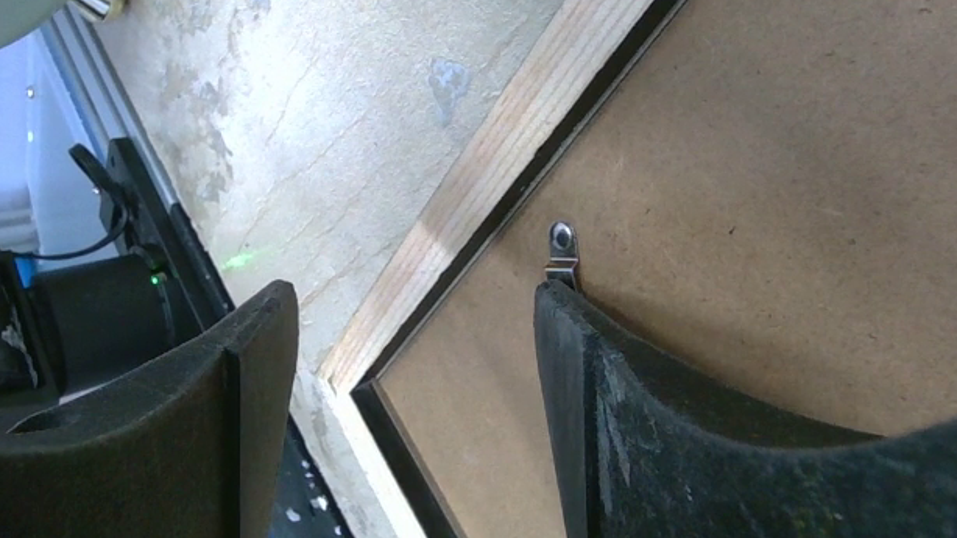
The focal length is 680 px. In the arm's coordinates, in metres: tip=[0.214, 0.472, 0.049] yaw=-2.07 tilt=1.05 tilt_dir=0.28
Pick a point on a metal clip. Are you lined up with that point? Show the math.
Metal clip: pixel (560, 269)
Where the gripper would land if it went straight down: (501, 271)
Error right in the picture ≈ 0.020 m
Error up in the picture ≈ 0.005 m
Picture right, in the arm's axes = (cos(yaw), sin(yaw)) = (cos(-2.07), sin(-2.07)) = (-0.479, -0.878)
Picture up, in the arm's axes = (-sin(yaw), cos(yaw)) = (0.878, -0.479)
Move = error right × picture right + error up × picture up = 0.020 × (-0.479, -0.878) + 0.005 × (0.878, -0.479) = (-0.005, -0.020) m
New position = tip + move = (0.214, 0.472) + (-0.005, -0.020) = (0.209, 0.452) m
Distance to move = √((-0.005)² + (-0.020)²) = 0.021 m
Lined up (within 0.02 m)? 0.021 ≥ 0.02, so no
